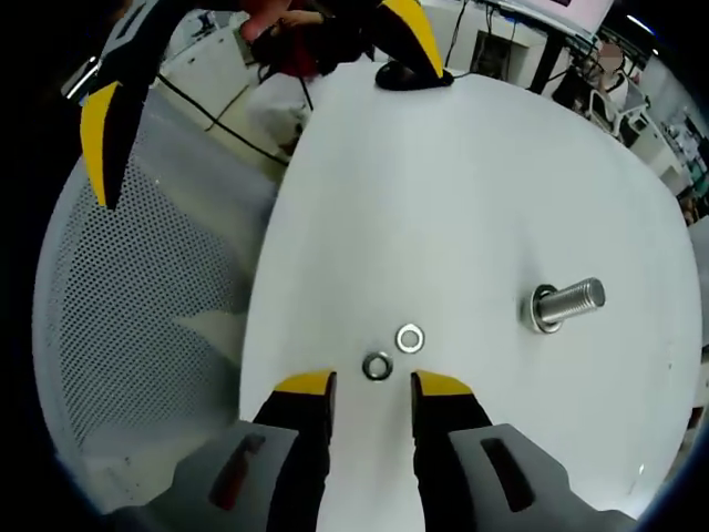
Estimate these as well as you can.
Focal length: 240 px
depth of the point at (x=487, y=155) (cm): 18.5
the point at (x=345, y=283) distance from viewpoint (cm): 15.6
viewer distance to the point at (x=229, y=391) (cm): 14.5
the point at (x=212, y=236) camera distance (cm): 14.7
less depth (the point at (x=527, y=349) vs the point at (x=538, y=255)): point at (x=527, y=349)
